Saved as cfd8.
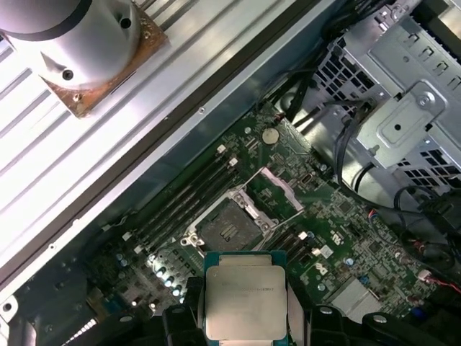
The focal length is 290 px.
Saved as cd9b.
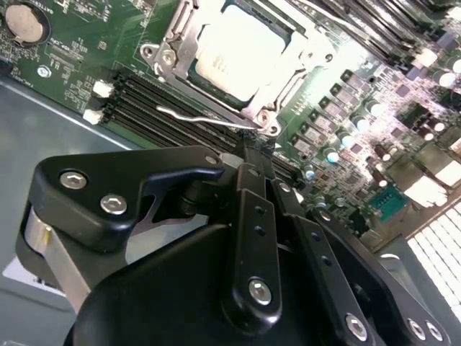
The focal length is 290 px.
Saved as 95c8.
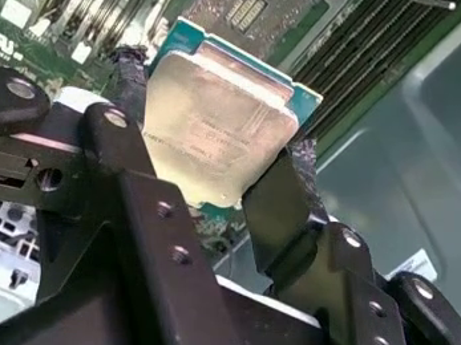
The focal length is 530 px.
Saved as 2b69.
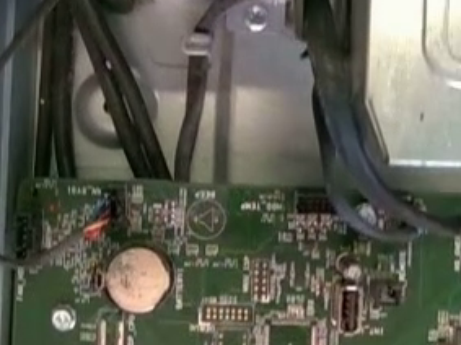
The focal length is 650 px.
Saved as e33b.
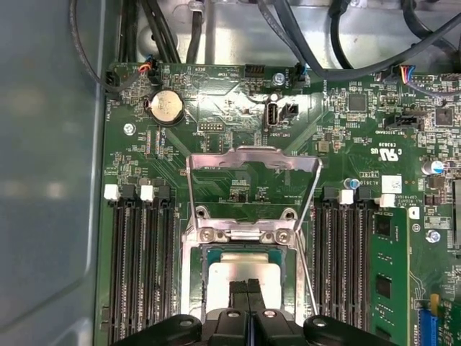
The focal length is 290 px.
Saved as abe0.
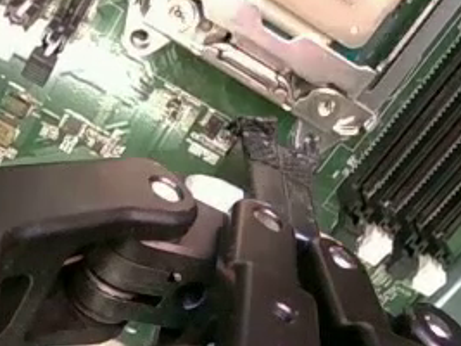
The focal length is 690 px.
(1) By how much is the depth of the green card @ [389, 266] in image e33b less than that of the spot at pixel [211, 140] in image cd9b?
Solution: 4.2 centimetres
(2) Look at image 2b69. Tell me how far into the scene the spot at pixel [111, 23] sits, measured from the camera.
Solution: about 22.3 centimetres
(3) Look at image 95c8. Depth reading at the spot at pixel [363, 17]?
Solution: about 26.8 centimetres
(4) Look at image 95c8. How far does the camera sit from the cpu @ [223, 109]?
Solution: about 14.1 centimetres
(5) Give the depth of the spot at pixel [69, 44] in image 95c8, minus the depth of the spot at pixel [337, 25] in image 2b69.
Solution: 10.6 centimetres
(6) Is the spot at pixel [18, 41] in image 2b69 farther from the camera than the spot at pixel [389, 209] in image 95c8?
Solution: no
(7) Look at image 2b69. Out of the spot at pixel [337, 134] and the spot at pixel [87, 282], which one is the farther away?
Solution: the spot at pixel [87, 282]
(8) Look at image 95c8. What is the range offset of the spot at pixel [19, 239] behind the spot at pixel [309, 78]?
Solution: about 4.9 centimetres
